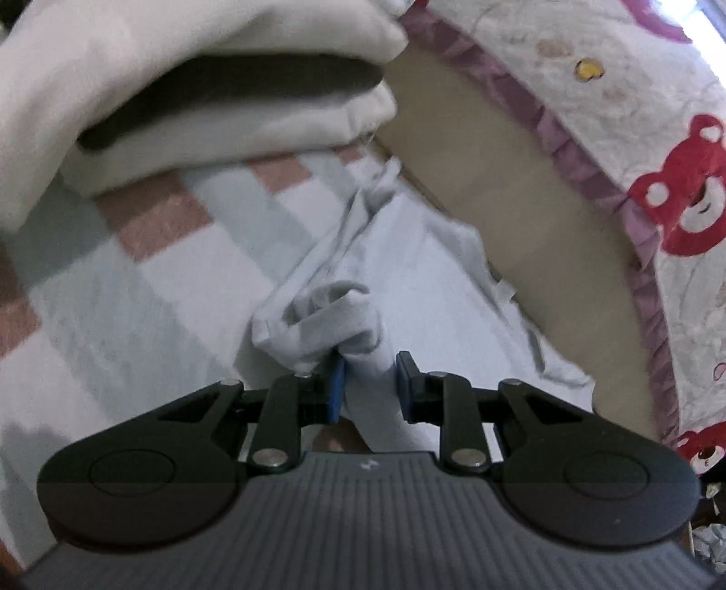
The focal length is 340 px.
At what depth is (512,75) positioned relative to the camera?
0.337 meters

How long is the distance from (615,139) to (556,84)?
0.349 ft

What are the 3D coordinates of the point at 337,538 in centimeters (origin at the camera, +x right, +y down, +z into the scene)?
(-0.4, 3.9, 4.1)

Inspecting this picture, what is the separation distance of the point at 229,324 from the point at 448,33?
1.387ft

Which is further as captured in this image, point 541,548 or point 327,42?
point 327,42

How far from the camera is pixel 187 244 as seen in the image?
179 mm

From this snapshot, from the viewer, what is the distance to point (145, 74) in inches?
2.83

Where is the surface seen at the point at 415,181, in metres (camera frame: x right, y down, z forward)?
(0.073, -0.145, 0.466)

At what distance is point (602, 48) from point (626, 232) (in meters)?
0.247

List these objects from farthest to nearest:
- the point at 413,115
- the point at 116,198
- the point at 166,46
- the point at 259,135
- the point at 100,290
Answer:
the point at 413,115 > the point at 259,135 > the point at 116,198 > the point at 100,290 > the point at 166,46

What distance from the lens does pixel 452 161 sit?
0.432 meters

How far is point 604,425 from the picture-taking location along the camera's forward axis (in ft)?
0.198

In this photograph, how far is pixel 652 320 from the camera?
391 millimetres

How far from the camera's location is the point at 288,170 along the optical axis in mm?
286

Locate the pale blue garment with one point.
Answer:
(436, 318)

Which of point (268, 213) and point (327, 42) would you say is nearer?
point (327, 42)

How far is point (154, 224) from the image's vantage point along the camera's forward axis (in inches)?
6.68

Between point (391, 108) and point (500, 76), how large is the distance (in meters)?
0.149
